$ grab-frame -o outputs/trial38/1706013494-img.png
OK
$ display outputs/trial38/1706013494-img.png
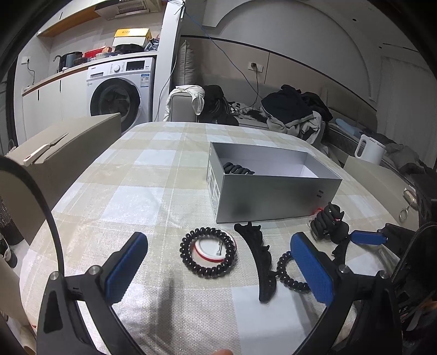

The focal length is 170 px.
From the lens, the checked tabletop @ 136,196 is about 0.211 m away.
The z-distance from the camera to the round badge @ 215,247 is 0.160 m.
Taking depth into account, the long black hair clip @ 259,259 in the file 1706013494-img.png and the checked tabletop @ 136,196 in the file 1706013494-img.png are 0.173 m apart.
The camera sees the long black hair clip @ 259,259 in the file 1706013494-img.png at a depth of 0.145 m.
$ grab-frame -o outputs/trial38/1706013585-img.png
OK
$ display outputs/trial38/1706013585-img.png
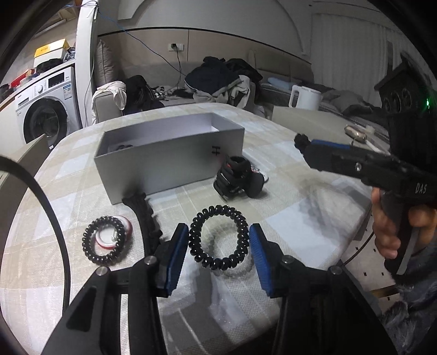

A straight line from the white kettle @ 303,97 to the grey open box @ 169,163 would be 0.963 m long.
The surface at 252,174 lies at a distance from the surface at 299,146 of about 0.078 m.
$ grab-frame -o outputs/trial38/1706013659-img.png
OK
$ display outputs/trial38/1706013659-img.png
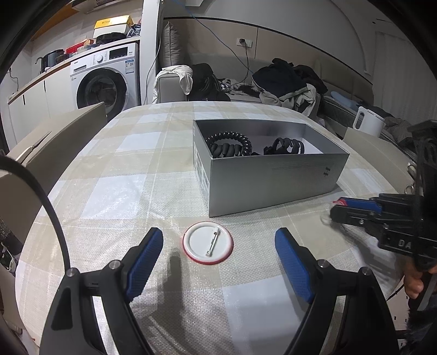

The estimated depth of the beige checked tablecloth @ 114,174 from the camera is 0.202 m.
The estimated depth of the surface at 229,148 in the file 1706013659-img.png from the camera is 0.178 m.
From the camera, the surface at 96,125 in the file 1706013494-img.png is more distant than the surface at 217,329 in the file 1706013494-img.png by 0.267 m.
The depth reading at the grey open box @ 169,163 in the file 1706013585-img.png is 0.176 m.
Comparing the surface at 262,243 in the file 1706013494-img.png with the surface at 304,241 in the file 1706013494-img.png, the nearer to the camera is the surface at 304,241 in the file 1706013494-img.png.
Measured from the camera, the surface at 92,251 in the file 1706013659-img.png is 0.114 m away.
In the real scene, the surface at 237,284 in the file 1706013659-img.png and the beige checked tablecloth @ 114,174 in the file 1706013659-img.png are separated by 0.204 m, point to point.
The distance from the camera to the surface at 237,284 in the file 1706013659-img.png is 0.111 m.
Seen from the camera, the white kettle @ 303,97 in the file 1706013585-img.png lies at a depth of 0.791 m.
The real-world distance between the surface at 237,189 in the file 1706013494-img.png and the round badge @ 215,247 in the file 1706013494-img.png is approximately 0.062 m.
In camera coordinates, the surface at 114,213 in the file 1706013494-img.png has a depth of 0.178 m.
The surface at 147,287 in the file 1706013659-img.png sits 0.102 m from the camera.
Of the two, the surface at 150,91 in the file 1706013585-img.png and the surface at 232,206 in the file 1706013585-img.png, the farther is the surface at 150,91 in the file 1706013585-img.png.
